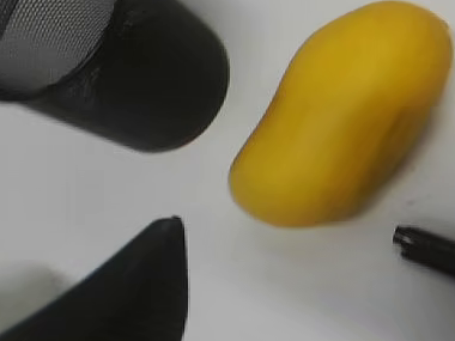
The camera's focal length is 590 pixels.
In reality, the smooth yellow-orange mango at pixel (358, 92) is 6.1 cm wide.
